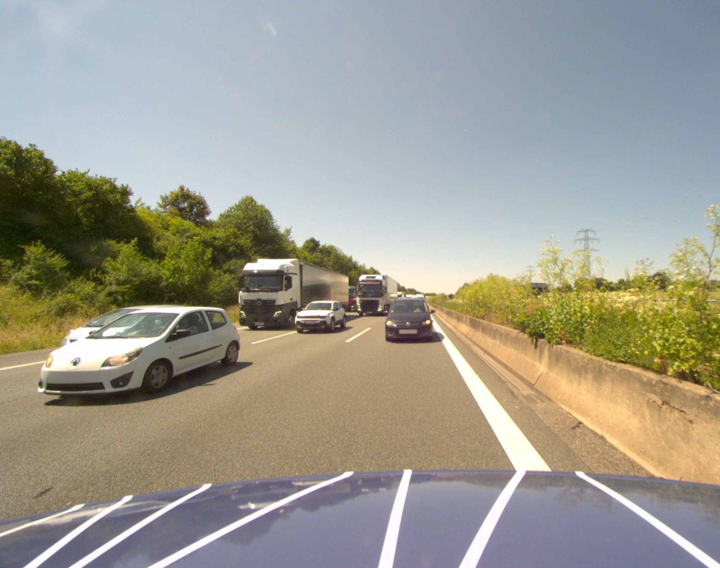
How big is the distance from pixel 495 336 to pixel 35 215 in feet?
93.2

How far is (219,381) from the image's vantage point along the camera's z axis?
7.51m

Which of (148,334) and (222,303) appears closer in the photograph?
(148,334)

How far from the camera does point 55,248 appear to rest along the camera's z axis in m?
25.0

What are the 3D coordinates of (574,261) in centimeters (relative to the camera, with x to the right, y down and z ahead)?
(363, -38, 519)

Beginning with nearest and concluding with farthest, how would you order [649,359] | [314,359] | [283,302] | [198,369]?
[649,359] < [198,369] < [314,359] < [283,302]

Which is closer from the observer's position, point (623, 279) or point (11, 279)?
point (623, 279)

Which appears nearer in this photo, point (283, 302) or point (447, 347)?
point (447, 347)

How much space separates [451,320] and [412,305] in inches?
318

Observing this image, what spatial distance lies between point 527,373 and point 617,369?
2628 millimetres

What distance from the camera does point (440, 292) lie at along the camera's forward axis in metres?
46.0

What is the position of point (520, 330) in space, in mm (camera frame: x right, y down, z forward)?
(3273, 951, 6336)

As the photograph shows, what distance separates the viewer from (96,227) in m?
28.0

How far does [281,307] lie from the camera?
60.3ft

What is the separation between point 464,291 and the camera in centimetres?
1635

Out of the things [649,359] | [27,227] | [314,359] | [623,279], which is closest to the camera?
[649,359]

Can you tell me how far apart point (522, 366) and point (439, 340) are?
694 cm

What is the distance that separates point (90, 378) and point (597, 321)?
24.8 feet

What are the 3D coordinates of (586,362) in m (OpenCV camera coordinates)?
(3.00, 1.04, 3.96)

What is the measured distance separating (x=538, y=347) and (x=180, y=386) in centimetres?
703

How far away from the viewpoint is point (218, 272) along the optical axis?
1308 inches

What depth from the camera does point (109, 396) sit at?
18.7 feet

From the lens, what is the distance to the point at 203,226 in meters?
42.0
